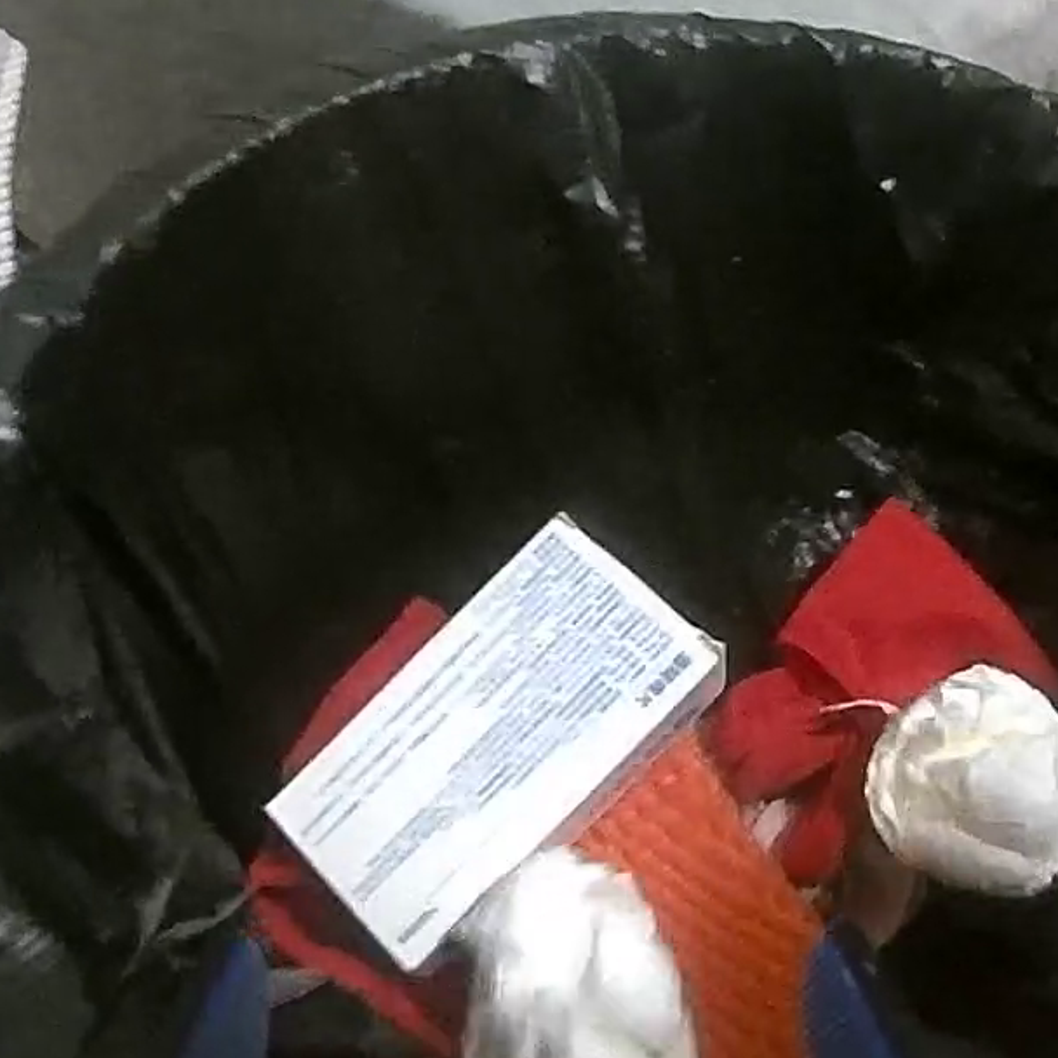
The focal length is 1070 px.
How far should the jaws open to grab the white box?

~5.6 cm

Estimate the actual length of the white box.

~10.1 cm

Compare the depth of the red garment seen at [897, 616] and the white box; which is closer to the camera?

the white box

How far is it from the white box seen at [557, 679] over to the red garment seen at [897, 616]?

~10.8 cm

